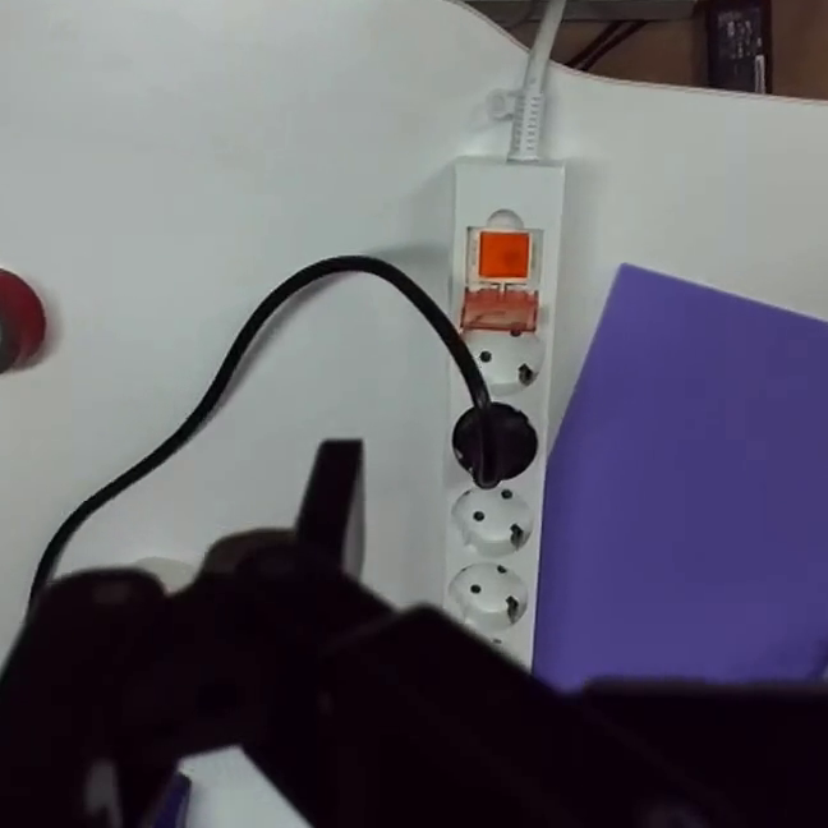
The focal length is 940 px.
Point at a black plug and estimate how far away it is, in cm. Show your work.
Pixel: (516, 433)
Edge pixels: (455, 457), (532, 426)
Size in the image = √((532 − 455)² + (457 − 426)²) = 83 px
True size ≈ 3.9 cm
Distance = focal length × true size ÷ size in the image = 940 × 3.9 ÷ 83 = 44.2 cm
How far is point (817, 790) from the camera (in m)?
0.083
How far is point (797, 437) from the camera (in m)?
0.466
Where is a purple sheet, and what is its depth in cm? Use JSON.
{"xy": [743, 401], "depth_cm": 46.2}
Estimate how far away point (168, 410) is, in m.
0.492
